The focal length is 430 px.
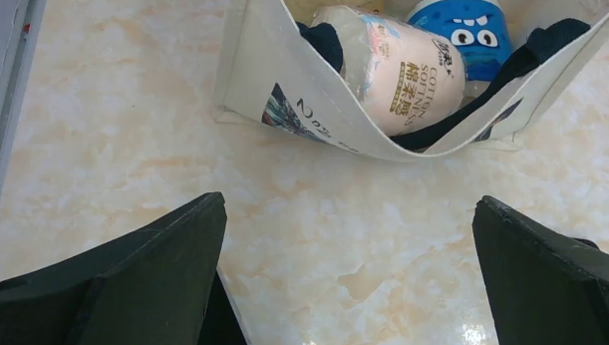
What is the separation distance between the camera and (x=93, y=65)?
0.483 m

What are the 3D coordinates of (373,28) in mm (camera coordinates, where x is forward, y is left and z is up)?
(308, -51, 106)

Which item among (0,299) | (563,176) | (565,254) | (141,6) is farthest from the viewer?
(141,6)

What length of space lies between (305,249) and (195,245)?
0.293 metres

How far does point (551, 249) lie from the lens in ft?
0.299

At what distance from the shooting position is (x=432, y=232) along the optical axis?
424 mm

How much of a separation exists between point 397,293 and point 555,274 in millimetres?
328

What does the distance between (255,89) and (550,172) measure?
1.095 feet

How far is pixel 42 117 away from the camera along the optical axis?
0.457 meters

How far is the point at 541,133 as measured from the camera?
47.2 centimetres

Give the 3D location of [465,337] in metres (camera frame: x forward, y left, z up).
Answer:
(0.387, -0.148, -0.150)

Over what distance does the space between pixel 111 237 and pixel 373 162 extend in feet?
0.849

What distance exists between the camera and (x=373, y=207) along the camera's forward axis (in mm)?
432

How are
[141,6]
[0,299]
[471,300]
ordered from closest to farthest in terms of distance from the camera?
[0,299], [471,300], [141,6]

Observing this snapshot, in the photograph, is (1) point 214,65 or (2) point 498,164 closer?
(2) point 498,164

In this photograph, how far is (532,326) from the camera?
0.322 feet

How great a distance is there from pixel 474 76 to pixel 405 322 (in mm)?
231

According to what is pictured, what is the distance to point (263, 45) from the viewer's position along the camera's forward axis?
0.288 meters

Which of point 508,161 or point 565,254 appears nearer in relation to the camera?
point 565,254

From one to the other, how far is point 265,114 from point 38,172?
0.758 ft

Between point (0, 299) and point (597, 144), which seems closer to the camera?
point (0, 299)

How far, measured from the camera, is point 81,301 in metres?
0.076

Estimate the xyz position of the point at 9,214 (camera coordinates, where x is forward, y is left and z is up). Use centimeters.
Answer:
(41.8, 26.8, -3.8)
